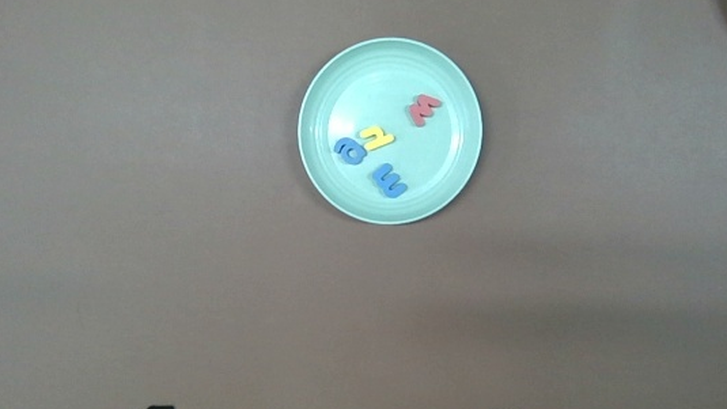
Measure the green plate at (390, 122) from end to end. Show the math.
Real size ≈ 19.8 cm
Edges: (390, 38), (390, 223)
Size in the image = 223 − 38 = 185 px
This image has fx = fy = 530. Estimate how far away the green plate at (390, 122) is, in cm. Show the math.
Distance from the camera = focal length × real size / size in the image = 530 × 19.8 / 185 = 56.7 cm
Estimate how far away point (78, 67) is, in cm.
59.1
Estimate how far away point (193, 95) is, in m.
0.593
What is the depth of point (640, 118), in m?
0.587
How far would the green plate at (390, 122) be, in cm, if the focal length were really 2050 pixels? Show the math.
Distance from the camera = focal length × real size / size in the image = 2050 × 19.8 / 185 = 219.4 cm
